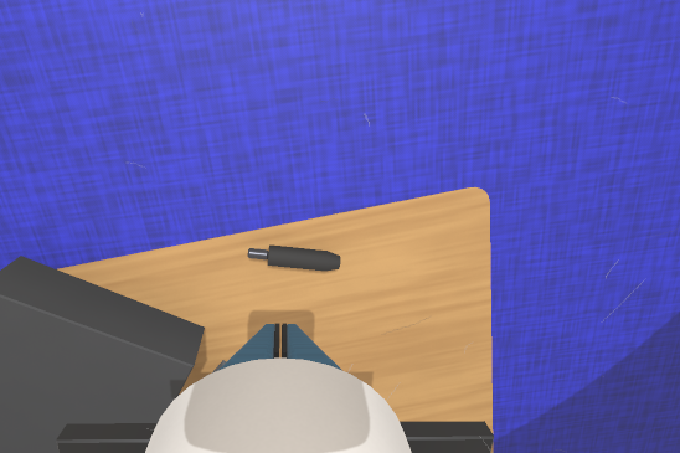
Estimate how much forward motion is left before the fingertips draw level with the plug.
Roughly 66 millimetres.
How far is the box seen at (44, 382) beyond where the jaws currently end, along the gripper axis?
Something like 43 millimetres.
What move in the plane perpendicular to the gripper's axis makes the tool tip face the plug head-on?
The offset is 8 millimetres right and 5 millimetres up.
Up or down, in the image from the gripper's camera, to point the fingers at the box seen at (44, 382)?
I'd say down.
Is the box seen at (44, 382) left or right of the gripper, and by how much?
It's 121 millimetres left.
